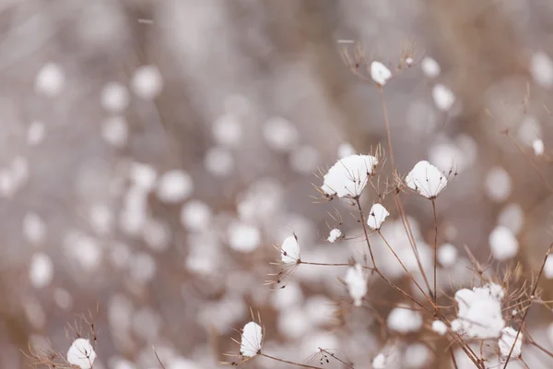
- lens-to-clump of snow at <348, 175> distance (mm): 342
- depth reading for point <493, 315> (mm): 306
